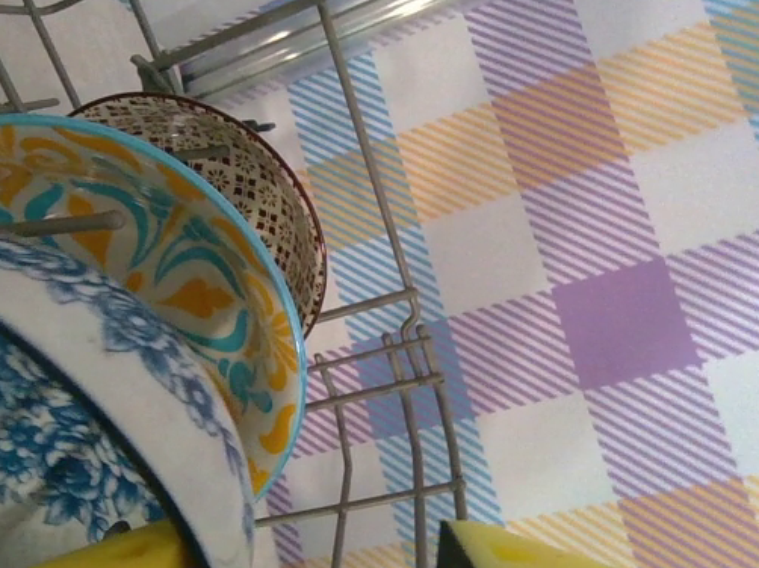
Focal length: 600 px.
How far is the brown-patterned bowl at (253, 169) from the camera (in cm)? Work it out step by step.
Real size ≈ 9.1 cm
Edge pixels: (133, 92), (327, 274)
Size in pixels = √((327 − 133)² + (274 − 92)²) = 266 px
Distance = focal length × real size / size in pixels = 600 × 9.1 / 266 = 20.5 cm
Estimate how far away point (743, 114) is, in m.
0.46
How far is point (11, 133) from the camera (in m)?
0.12
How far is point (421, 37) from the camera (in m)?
0.54
